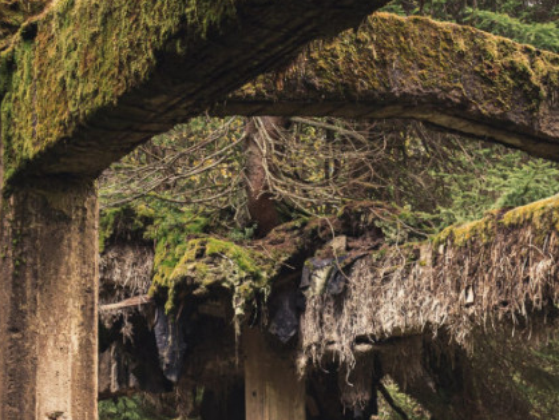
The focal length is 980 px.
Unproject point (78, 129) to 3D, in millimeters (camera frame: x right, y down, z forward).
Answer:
(-896, -361, 4346)

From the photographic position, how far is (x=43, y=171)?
16.0 feet

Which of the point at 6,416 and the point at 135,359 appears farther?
the point at 135,359

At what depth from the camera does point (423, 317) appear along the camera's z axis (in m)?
8.41

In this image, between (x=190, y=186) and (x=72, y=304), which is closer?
(x=72, y=304)

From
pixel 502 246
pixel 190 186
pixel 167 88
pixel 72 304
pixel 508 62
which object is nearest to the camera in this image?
pixel 167 88

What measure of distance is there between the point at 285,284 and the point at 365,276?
101 centimetres

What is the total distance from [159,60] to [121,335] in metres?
6.91

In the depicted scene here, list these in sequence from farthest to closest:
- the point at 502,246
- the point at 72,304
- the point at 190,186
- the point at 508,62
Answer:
the point at 190,186 → the point at 502,246 → the point at 508,62 → the point at 72,304

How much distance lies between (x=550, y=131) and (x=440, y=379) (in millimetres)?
5493

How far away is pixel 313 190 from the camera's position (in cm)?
1079

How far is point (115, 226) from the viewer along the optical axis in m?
10.0

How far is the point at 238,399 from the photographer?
12.3 meters

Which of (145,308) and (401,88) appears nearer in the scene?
(401,88)

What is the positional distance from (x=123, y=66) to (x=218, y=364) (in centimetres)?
718

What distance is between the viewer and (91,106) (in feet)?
13.8

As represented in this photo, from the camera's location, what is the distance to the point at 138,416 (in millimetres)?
18946

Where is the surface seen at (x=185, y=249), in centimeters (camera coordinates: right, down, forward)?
(-92, 38, 951)

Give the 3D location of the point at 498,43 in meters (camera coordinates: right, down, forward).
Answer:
(1.26, -0.96, 5.91)

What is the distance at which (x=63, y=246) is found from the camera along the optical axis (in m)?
5.01

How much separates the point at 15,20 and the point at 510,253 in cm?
436

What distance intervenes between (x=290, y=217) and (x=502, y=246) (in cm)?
358

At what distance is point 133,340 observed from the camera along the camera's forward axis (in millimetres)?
10319
